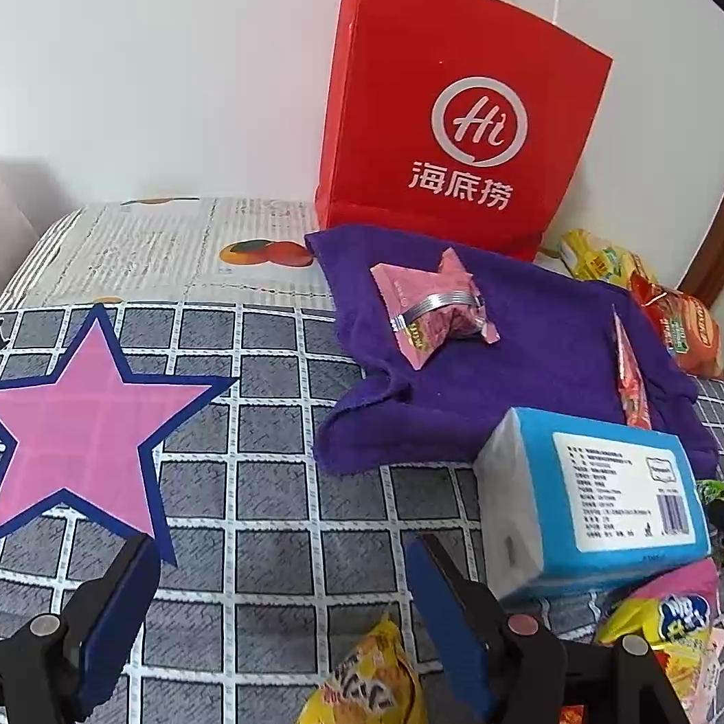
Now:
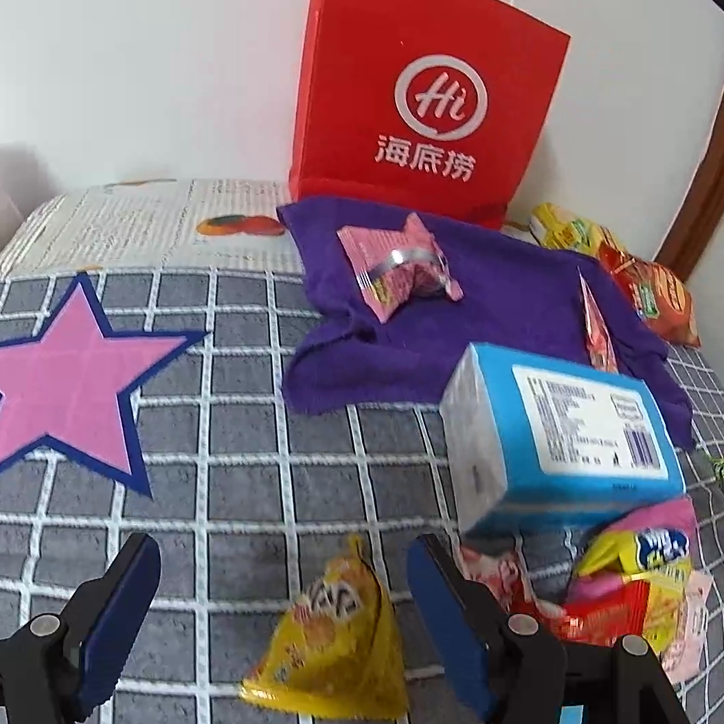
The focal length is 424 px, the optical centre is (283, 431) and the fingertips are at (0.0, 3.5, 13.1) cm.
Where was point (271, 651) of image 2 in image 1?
out of view
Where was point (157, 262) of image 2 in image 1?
[179, 294]
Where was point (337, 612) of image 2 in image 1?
[370, 705]
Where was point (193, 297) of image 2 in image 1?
[217, 337]
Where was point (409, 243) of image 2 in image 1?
[448, 285]
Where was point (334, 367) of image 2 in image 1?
[370, 427]
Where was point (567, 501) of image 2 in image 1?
[598, 572]
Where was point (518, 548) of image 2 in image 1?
[544, 613]
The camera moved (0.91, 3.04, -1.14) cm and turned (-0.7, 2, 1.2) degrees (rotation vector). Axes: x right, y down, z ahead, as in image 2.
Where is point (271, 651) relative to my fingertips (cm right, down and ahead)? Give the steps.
Same point in image 1: out of view, so can't triangulate
Depth by eye: about 15.5 cm
Right of the camera: about -0.5 cm
Down from the camera: about 8.9 cm
Offset = (right, down, depth) - fingertips = (-0.5, 8.9, 15.5) - (0.0, 3.5, 13.1) = (-0.5, 5.4, 2.4) cm
Between the fingers? no
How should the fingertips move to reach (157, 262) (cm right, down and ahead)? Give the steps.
Same point in image 1: (179, 294)
Lens distortion: too large to triangulate
Depth by eye: about 31.0 cm
Right of the camera: about -10.1 cm
Down from the camera: about -13.6 cm
Offset = (right, down, depth) - fingertips = (-10.1, -13.6, 31.0) - (0.0, 3.5, 13.1) = (-10.1, -17.1, 17.9) cm
Between the fingers? no
